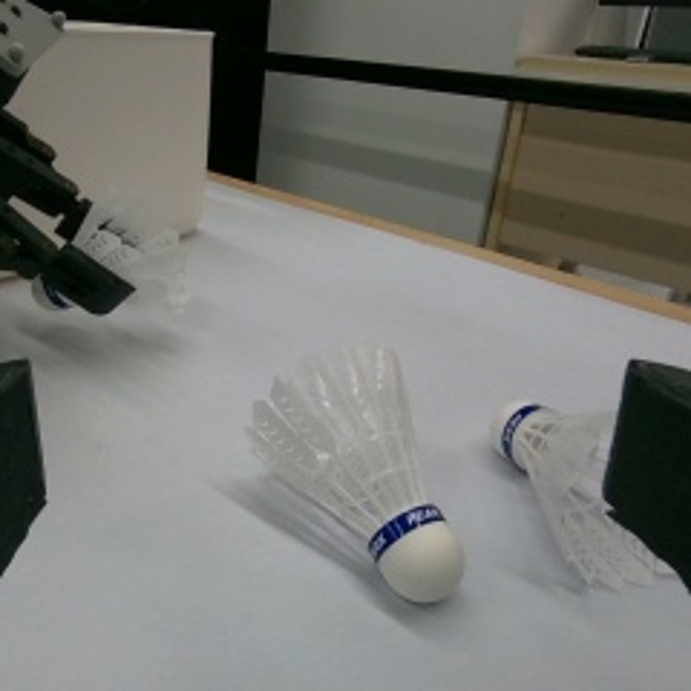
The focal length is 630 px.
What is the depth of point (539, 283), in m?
0.445
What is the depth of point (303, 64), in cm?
136.9
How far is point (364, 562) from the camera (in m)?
0.204
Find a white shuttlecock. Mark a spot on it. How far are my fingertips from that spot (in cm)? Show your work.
Where the fingertips would meet: at (316, 381), depth ≈ 11.2 cm
White shuttlecock: at (332, 439), depth ≈ 20.4 cm
Forward = object depth − fingertip depth = 20.4 − 11.2 = 9.2 cm
Right of the fingertips ≈ 1.3 cm
Down from the fingertips ≈ 2.4 cm
Total distance = √(forward² + right² + down²) = √(9.2² + 1.3² + 2.4²) = 9.6 cm
